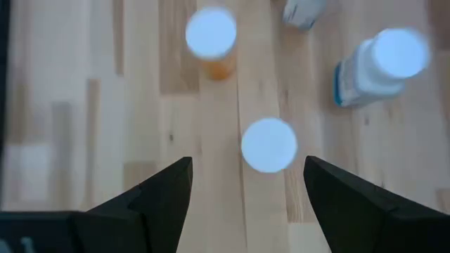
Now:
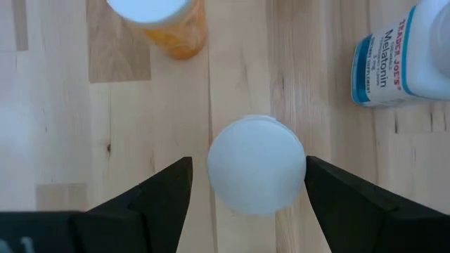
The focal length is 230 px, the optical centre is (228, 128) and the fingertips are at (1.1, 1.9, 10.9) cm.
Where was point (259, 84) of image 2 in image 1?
[270, 96]
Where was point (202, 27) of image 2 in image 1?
[235, 59]
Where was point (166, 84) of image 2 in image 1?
[210, 97]
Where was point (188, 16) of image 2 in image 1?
[231, 52]
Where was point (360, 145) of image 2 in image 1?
[342, 133]
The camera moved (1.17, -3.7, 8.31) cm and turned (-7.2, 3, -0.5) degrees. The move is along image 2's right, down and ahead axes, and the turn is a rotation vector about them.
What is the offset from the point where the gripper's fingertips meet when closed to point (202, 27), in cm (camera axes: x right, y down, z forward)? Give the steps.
Same point in image 1: (235, 59)
Lens distortion: small
With the camera's turn undone = (235, 59) rotated by (7.2, -3, 0.5) degrees = (224, 26)
Shift in x = 224 - 202 = 22 px
Pixels from centre = 224 - 228 = -4 px
Depth = (focal length * move right - pixels from centre * move ahead) / shift = (230 * 1.17 - (-4) * 8.31) / 22 = (269.1 - (-33.24)) / 22 = 302.34 / 22 = 13.7 cm
Right of the camera = (x - centre x) * depth / focal length = (202 - 228) * 13.7 / 230 = -1.5 cm
Down from the camera = (y - centre y) * depth / focal length = (27 - 128) * 13.7 / 230 = -6.0 cm
From the fingertips = (right, down, depth) - fingertips = (-1.5, -6.0, 13.7) - (1.1, 1.9, 10.9) = (-2.6, -7.9, 2.8) cm
Between the fingers? no
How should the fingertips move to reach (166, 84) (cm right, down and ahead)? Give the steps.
Same point in image 1: (210, 97)
Lens distortion: small
With the camera's turn undone = (210, 97) rotated by (7.2, -3, 0.5) degrees = (198, 66)
Shift in x = 198 - 166 = 32 px
Pixels from centre = 198 - 228 = -30 px
Depth = (focal length * move right - pixels from centre * move ahead) / shift = (230 * 1.17 - (-30) * 8.31) / 32 = (269.1 - (-249.3)) / 32 = 518.4 / 32 = 16.2 cm
Right of the camera = (x - centre x) * depth / focal length = (166 - 228) * 16.2 / 230 = -4.4 cm
Down from the camera = (y - centre y) * depth / focal length = (84 - 128) * 16.2 / 230 = -3.1 cm
From the fingertips = (right, down, depth) - fingertips = (-4.4, -3.1, 16.2) - (1.1, 1.9, 10.9) = (-5.5, -5.0, 5.3) cm
Between the fingers? no
